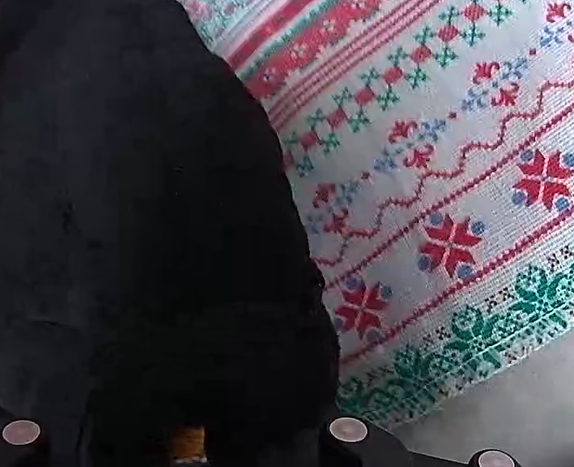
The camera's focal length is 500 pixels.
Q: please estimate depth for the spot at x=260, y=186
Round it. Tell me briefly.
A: 0.15 m from the camera.
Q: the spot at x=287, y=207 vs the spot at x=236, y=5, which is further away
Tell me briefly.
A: The spot at x=236, y=5, it's more distant.
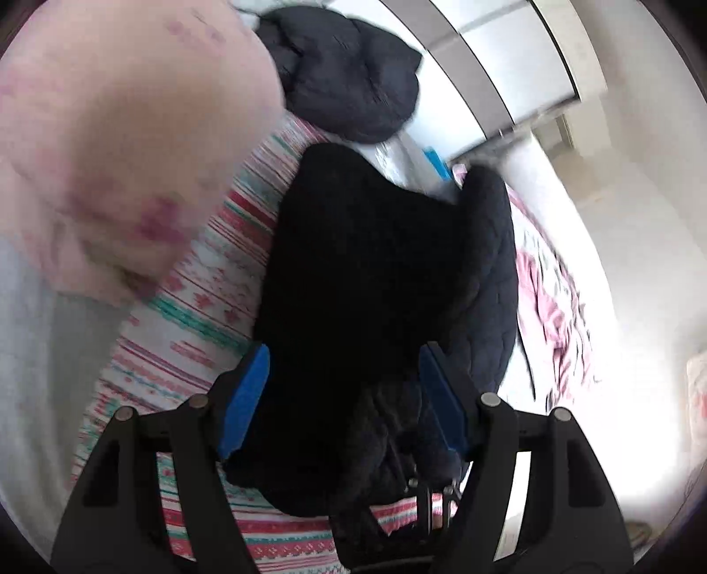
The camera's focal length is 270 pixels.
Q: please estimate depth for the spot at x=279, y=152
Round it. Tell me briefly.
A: 0.36 m from the camera.
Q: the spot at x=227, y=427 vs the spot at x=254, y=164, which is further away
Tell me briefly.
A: The spot at x=254, y=164, it's more distant.
